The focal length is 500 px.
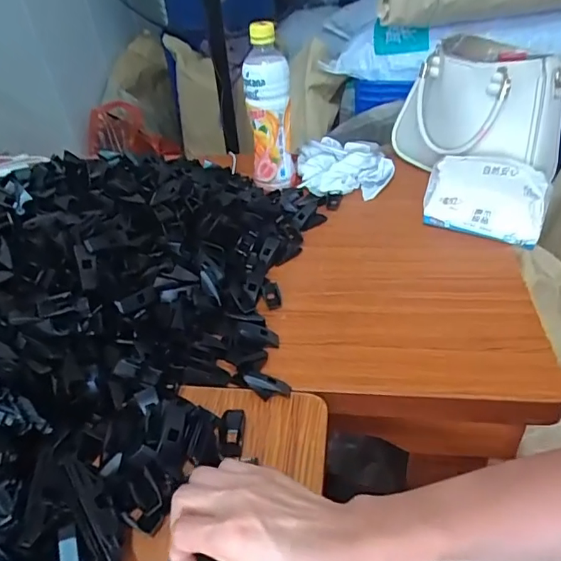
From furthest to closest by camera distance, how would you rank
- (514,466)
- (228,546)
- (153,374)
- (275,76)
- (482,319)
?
(275,76) > (482,319) > (153,374) > (514,466) > (228,546)

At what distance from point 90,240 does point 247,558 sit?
11.96 inches

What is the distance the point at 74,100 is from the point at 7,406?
163.1 cm

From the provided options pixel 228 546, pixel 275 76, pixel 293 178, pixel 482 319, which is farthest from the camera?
pixel 293 178

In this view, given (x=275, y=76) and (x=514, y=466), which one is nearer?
(x=514, y=466)

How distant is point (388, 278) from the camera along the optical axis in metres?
0.55

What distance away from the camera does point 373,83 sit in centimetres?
107.5

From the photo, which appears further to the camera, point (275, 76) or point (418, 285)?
point (275, 76)

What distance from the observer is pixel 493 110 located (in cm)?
59.4

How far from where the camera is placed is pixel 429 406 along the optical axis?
1.404 ft

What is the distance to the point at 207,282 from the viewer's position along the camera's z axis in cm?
51.1

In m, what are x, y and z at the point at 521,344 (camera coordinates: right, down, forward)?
(0.221, 0.059, 0.455)

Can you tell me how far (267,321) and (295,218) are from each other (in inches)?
7.06

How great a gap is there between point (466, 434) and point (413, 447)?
2.16 inches

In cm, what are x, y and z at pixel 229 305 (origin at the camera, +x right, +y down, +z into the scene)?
(-5.1, 2.6, 50.0)

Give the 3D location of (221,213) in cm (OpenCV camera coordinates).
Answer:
(-6.9, -7.8, 58.0)

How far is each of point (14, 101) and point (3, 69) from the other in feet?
0.34

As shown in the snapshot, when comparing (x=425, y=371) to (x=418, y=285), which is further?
(x=418, y=285)

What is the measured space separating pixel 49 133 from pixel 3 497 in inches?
65.11

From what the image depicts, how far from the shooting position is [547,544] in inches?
11.82

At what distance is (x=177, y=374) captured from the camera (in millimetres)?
458

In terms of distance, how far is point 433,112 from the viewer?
2.157ft

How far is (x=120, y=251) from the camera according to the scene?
479mm
